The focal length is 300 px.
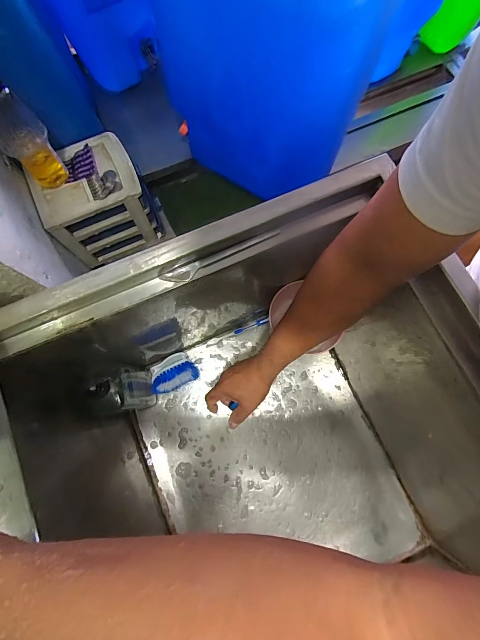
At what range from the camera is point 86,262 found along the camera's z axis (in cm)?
60.6

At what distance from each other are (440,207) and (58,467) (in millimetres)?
862

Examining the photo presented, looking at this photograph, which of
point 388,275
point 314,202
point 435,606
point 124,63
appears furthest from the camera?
point 124,63

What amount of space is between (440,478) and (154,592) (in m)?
0.766

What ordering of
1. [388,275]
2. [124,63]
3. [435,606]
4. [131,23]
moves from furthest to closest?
[124,63]
[131,23]
[388,275]
[435,606]

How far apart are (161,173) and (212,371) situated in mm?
493

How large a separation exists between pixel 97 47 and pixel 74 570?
93.1 cm

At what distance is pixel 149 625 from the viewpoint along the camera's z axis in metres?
0.147

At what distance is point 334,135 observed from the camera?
1.712 ft

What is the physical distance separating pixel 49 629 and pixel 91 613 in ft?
0.064

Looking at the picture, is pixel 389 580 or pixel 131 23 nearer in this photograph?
pixel 389 580

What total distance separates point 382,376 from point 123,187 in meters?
0.721

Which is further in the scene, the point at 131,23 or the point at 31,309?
the point at 131,23

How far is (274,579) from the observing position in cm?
16.6

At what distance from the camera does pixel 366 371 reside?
2.543 feet

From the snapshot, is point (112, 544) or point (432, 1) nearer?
point (112, 544)

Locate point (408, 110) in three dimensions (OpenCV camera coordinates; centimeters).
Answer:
(42.5, -53.1, 75.5)

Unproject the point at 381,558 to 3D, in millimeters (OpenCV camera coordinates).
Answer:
(314, 529, 663)

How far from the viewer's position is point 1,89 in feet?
1.259

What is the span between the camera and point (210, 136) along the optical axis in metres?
0.579

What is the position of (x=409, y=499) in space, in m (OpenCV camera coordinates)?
(0.387, 0.410, 0.684)

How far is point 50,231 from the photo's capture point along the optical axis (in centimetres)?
49.1

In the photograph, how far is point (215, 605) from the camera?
0.153 metres
